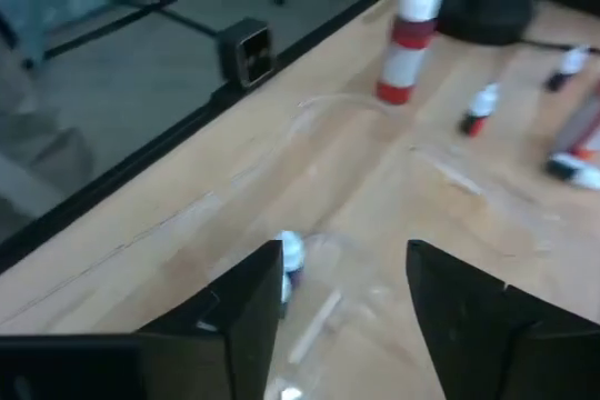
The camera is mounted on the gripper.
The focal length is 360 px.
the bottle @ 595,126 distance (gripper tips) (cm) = 27.6
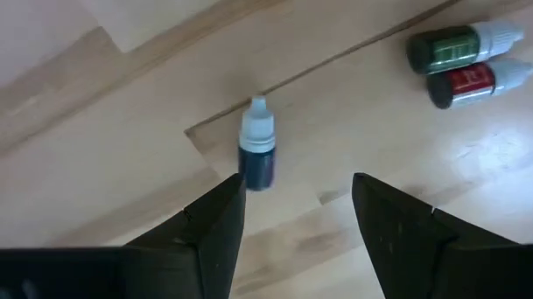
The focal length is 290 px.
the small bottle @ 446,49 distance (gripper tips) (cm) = 9.1
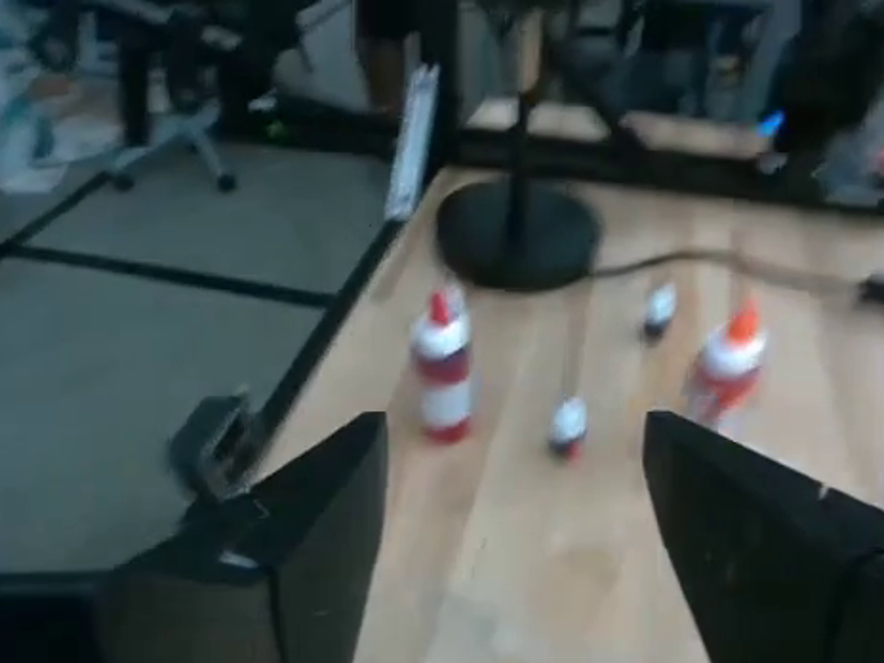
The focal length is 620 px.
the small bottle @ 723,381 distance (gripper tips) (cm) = 27.0
